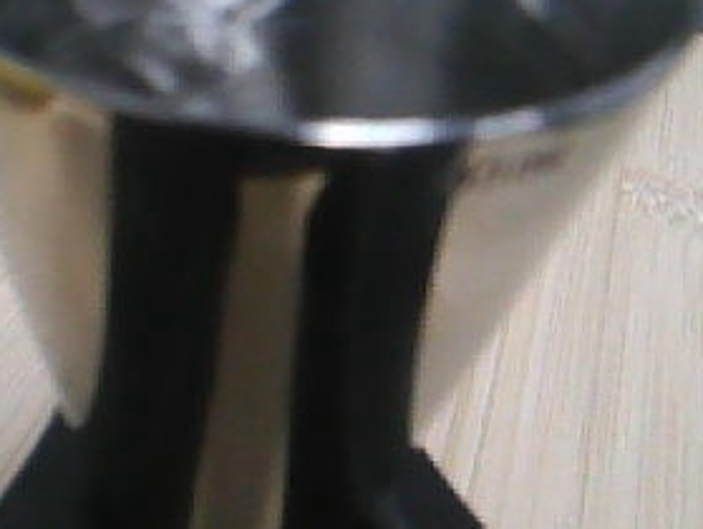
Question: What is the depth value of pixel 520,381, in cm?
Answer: 21.9

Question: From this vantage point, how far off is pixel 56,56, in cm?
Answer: 9.6

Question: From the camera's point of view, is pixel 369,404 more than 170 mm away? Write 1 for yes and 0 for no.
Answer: 0

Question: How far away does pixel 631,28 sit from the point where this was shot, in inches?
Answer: 3.6

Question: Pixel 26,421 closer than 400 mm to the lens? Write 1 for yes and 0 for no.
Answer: 1

